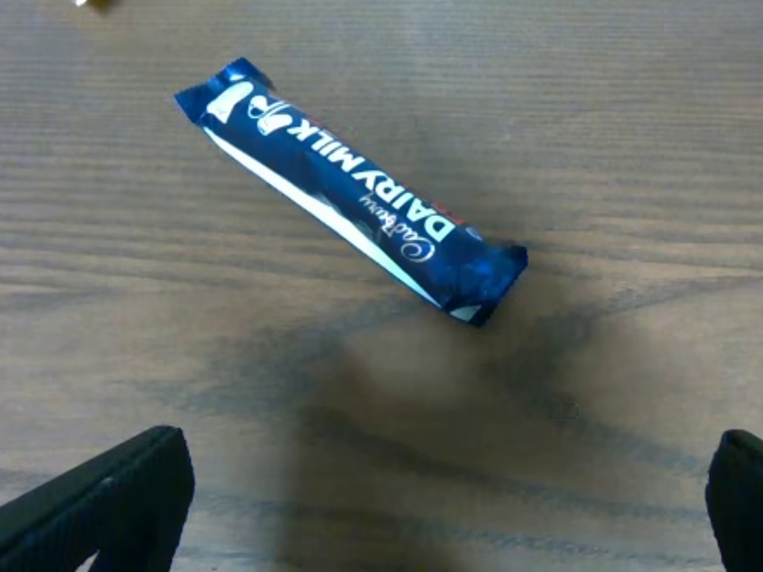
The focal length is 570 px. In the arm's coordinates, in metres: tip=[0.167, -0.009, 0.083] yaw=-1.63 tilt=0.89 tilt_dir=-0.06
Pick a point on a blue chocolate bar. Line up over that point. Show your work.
Blue chocolate bar: pixel (463, 270)
Spot straight below the gripper: (440, 489)
Gap right in the image ≈ 0.007 m
Gap up in the image ≈ 0.068 m
Image right, in the arm's axes = (cos(yaw), sin(yaw)) = (cos(-1.63), sin(-1.63)) = (-0.059, -0.998)
Image up, in the arm's axes = (-sin(yaw), cos(yaw)) = (0.998, -0.059)
Move = gap right · image right + gap up · image up = 0.007 · (-0.059, -0.998) + 0.068 · (0.998, -0.059) = (0.067, -0.011) m
Target = tip + move = (0.167, -0.009) + (0.067, -0.011) = (0.234, -0.020) m
Length of the move = √(0.067² + (-0.011)²) = 0.068 m
Lined up before the move (within 0.02 m)? 0.068 ≥ 0.02, so no
